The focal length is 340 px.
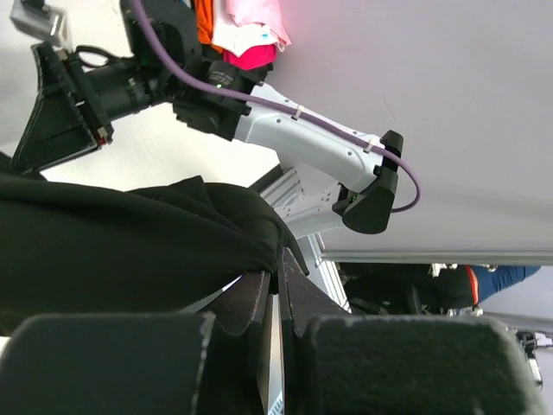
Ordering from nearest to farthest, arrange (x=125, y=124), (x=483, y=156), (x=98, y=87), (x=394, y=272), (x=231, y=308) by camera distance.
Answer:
(x=231, y=308), (x=98, y=87), (x=125, y=124), (x=483, y=156), (x=394, y=272)

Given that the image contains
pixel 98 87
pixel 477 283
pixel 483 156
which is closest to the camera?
pixel 98 87

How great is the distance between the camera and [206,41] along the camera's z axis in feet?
2.063

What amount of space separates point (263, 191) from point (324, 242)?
0.306 meters

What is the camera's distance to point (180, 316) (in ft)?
0.109

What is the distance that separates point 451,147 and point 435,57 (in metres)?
0.190

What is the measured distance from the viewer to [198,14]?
24.26 inches

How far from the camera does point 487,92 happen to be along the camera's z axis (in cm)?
64.7

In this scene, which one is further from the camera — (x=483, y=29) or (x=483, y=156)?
(x=483, y=156)

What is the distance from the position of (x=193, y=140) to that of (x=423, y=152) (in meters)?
0.513

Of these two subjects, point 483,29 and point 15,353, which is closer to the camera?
point 15,353

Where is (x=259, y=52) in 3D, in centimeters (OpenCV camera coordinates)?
(-4.2, -35.3, 74.2)

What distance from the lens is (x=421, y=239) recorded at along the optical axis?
2.905 feet

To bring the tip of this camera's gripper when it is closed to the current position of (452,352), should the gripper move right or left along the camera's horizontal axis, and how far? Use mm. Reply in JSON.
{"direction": "right", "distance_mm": 18}

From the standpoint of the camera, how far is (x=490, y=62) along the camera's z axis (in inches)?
24.48

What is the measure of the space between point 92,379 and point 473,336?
0.114 ft

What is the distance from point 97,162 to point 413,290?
1916 millimetres

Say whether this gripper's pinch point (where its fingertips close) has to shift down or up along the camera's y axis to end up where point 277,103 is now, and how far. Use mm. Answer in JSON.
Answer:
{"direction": "up", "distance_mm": 141}

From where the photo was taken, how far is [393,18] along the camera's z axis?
0.677 m

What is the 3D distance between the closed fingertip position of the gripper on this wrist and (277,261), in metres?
0.023

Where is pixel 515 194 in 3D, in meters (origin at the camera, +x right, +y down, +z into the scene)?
(0.500, -0.038, 0.709)

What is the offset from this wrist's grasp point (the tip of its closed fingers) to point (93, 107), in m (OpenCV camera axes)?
(-0.194, -0.129, 0.206)

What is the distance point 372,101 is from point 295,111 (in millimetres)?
461

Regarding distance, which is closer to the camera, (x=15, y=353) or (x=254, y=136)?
(x=15, y=353)

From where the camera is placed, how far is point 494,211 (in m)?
0.750

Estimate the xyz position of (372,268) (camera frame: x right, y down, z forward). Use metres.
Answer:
(0.632, 0.372, 2.273)

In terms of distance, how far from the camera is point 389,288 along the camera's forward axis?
2.176 m
